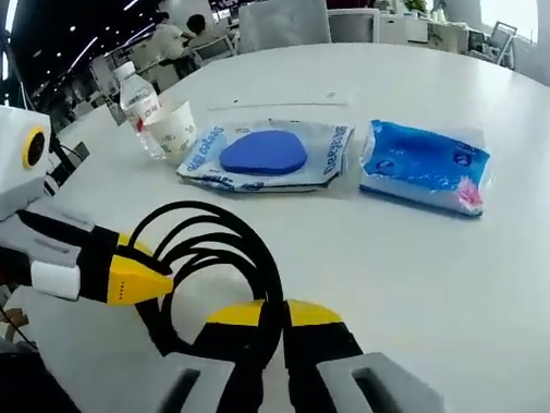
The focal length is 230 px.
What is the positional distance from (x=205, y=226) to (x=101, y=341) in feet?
0.602

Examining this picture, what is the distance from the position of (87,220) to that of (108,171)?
15.2 centimetres

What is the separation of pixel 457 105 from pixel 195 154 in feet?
1.551

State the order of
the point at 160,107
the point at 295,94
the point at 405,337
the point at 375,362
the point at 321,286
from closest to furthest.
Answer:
1. the point at 375,362
2. the point at 405,337
3. the point at 321,286
4. the point at 160,107
5. the point at 295,94

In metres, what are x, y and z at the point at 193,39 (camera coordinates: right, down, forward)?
(-0.999, -2.043, 2.160)

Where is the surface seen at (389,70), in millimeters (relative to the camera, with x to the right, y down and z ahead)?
(288, -335, 450)

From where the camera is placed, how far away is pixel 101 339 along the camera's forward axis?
0.163 metres

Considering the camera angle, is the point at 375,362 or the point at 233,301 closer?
the point at 375,362

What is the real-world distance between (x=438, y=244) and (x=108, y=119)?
7.738 feet

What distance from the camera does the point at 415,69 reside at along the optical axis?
44.2 cm

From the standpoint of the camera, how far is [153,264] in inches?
6.00

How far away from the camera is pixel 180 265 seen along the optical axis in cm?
21.0

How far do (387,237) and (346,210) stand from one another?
1.86 inches

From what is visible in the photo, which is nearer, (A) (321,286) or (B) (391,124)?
(A) (321,286)

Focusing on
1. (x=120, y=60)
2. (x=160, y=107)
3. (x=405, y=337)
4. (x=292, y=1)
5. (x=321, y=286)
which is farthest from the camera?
(x=120, y=60)

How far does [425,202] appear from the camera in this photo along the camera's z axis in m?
0.187

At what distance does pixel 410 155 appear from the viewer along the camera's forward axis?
0.201 m

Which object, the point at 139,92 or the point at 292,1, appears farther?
the point at 292,1

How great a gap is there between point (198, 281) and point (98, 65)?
5959 mm

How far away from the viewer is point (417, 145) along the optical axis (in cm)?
19.7

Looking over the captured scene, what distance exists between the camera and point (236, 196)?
0.259m

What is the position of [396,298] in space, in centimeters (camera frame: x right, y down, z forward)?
(9.4, 7.1, 15.0)

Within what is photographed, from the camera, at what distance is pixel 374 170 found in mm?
208
